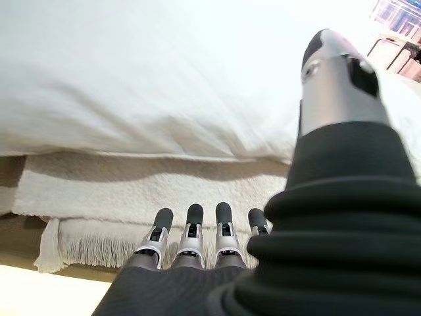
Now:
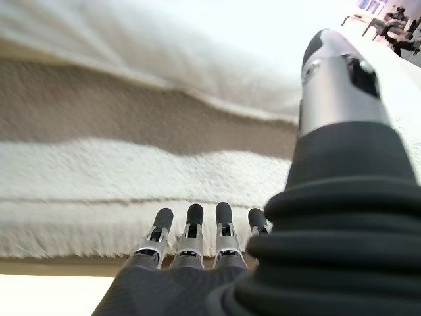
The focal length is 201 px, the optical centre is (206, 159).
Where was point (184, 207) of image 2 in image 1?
hidden
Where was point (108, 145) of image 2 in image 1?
[174, 179]
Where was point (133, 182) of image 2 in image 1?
hidden
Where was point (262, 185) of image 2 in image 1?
hidden
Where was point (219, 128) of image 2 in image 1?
[264, 168]
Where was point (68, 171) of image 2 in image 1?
[142, 199]
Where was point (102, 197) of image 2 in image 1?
hidden
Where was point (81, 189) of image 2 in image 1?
[151, 214]
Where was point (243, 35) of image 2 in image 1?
[293, 97]
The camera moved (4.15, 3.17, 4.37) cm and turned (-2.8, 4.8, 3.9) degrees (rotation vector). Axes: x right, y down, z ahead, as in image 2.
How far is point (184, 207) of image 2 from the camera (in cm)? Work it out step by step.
Match in image 1: hidden, so can't triangulate
Depth ≈ 23.4 cm
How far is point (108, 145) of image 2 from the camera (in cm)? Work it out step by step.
Match in image 1: (174, 179)
Lens distortion: small
Without the rotation = (174, 179) rotated by (2.8, -4.8, -3.9) degrees = (158, 172)
Shift in x = 158 − 108 = 50 px
Pixels from centre = 158 − 206 = -48 px
Depth = (focal length × move right − pixels from centre × move ahead) ÷ shift = (201 × 4.15 − (-48) × 4.37) ÷ 50 = (834.15 − (-209.76)) ÷ 50 = 1043.91 ÷ 50 = 20.9 cm
